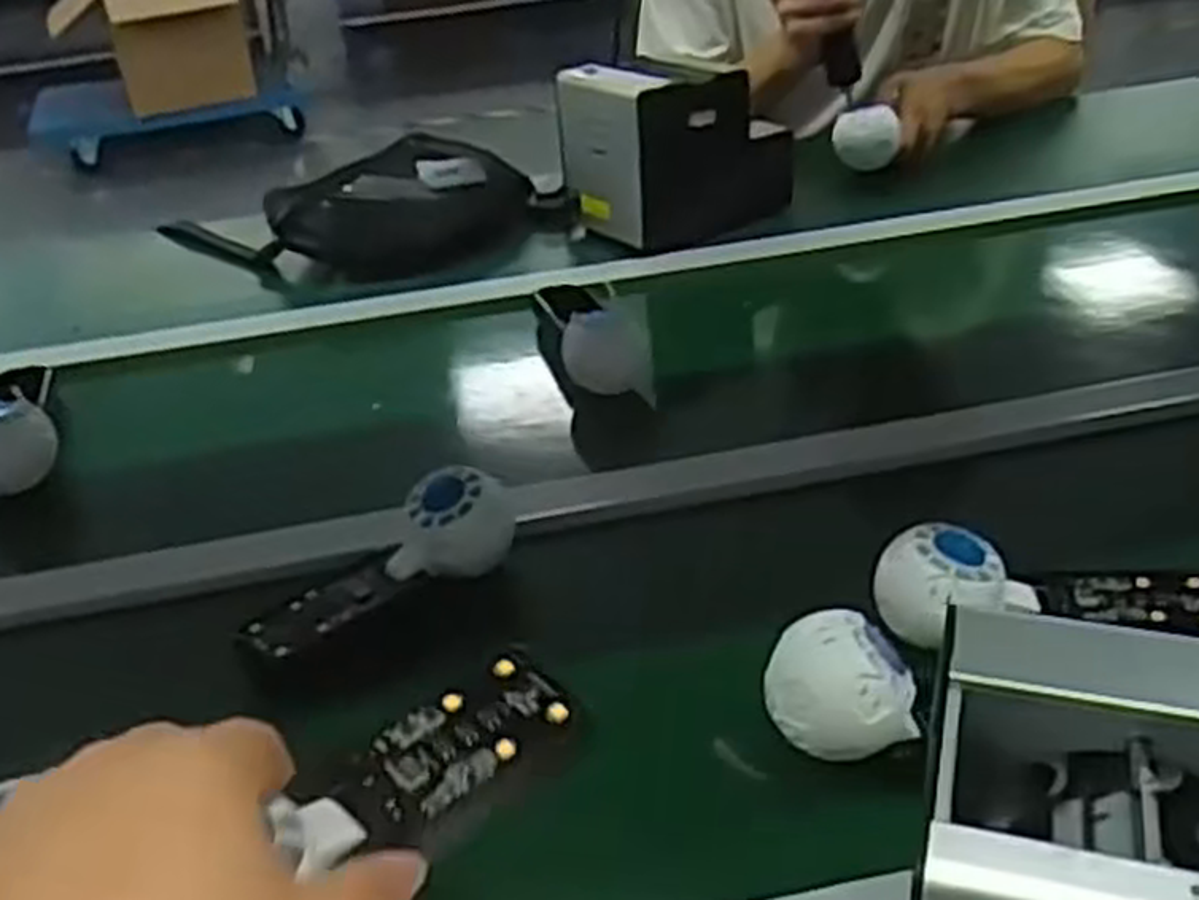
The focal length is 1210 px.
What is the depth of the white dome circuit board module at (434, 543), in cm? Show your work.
Endpoints: (268, 666), (495, 479)
True size ≈ 16.5 cm
Size in pixels = √((495 − 268)² + (666 − 479)²) = 294 px
Distance = focal length × true size ÷ size in pixels = 1210 × 16.5 ÷ 294 = 67.9 cm
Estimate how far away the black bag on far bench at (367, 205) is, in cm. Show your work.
Endpoints: (157, 230), (533, 184)
True size ≈ 36.9 cm
Size in pixels = √((533 − 157)² + (230 − 184)²) = 379 px
Distance = focal length × true size ÷ size in pixels = 1210 × 36.9 ÷ 379 = 117.8 cm
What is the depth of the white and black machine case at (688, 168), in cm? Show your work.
Endpoints: (560, 156), (793, 156)
True size ≈ 21.8 cm
Size in pixels = 793 − 560 = 233 px
Distance = focal length × true size ÷ size in pixels = 1210 × 21.8 ÷ 233 = 113.2 cm
